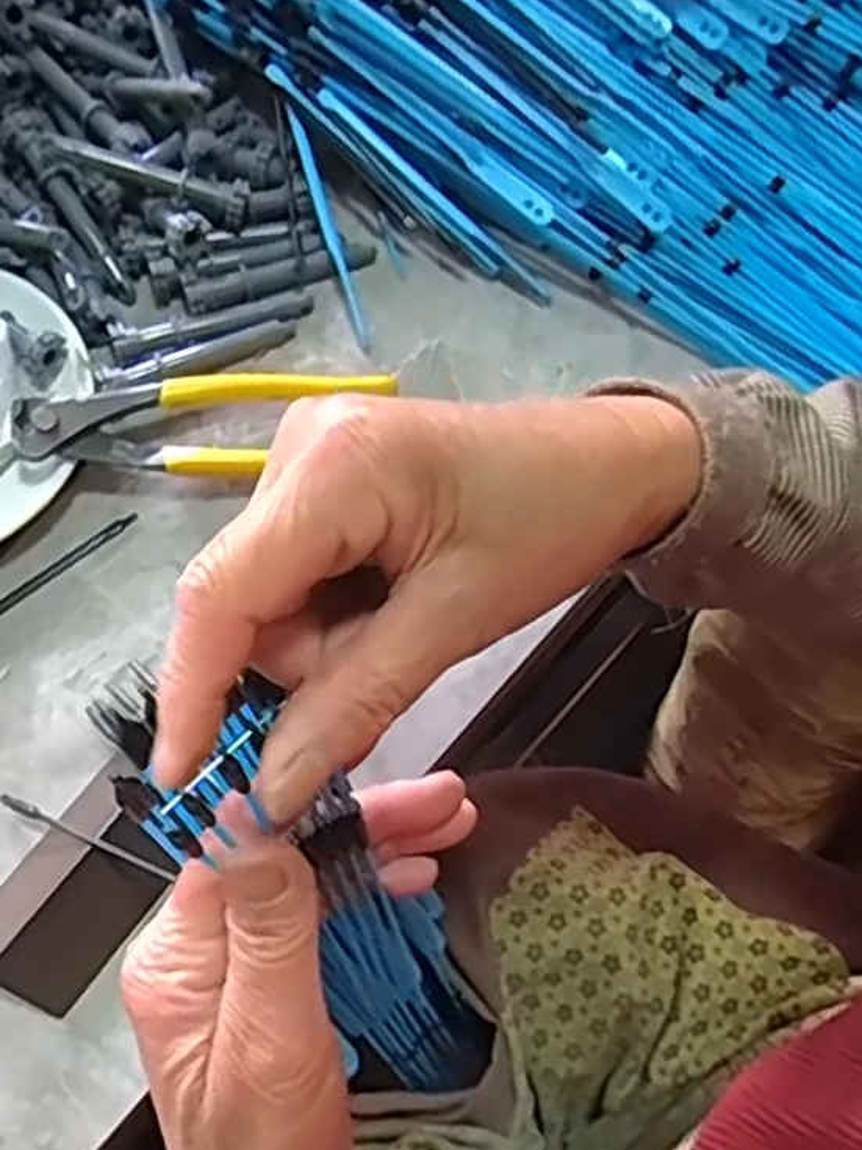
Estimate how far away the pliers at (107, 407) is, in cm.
45.1
